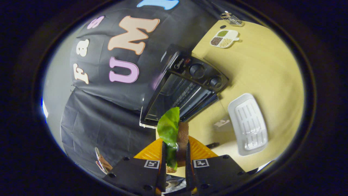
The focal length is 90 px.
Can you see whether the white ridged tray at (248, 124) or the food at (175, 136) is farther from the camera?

The farther one is the white ridged tray.

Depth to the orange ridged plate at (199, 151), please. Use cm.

It's about 8.9 cm away.

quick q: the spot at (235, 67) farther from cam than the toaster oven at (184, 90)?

no

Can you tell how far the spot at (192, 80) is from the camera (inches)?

Approximately 8.5 in.

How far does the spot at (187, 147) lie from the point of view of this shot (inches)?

That's 3.8 in.

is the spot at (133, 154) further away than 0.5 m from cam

yes

